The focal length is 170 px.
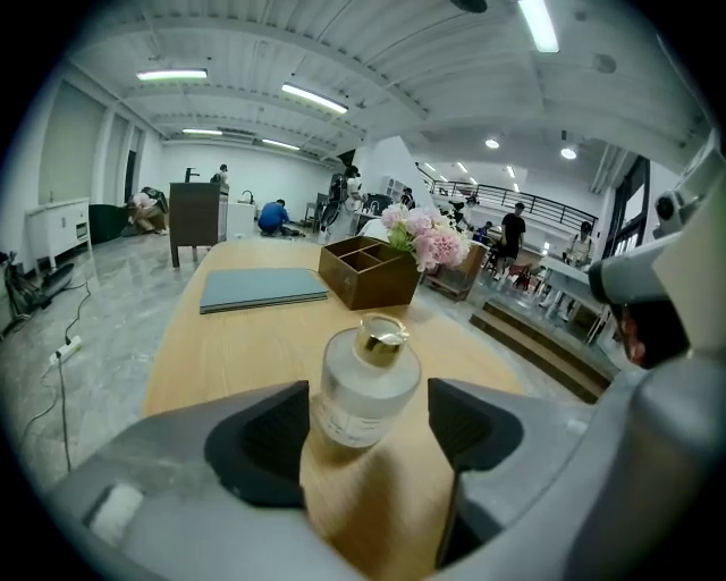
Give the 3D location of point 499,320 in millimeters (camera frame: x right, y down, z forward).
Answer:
(1327, 266, 1460)

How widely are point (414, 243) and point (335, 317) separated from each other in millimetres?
180

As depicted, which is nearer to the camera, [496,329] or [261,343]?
[261,343]

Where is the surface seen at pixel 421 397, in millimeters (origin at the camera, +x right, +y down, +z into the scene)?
(59, 114, 167)

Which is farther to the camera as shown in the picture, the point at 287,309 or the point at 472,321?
the point at 472,321

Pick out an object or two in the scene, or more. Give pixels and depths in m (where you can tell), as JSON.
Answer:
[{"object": "small container", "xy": [365, 389]}, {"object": "brown wooden organiser", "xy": [369, 271], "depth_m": 0.283}]

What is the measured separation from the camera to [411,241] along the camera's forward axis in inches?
11.17

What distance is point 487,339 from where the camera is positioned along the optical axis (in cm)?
127.0

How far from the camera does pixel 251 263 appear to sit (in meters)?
0.382

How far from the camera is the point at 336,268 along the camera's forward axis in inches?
13.41

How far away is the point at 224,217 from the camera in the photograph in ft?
4.589

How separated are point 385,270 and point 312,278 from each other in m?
0.159

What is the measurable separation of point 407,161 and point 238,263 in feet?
18.111

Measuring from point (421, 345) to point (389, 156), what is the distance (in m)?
4.996

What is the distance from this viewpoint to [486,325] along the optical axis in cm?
135.7

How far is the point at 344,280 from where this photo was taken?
0.312m

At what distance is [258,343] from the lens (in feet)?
0.582

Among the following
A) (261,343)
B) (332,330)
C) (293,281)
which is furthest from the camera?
(293,281)
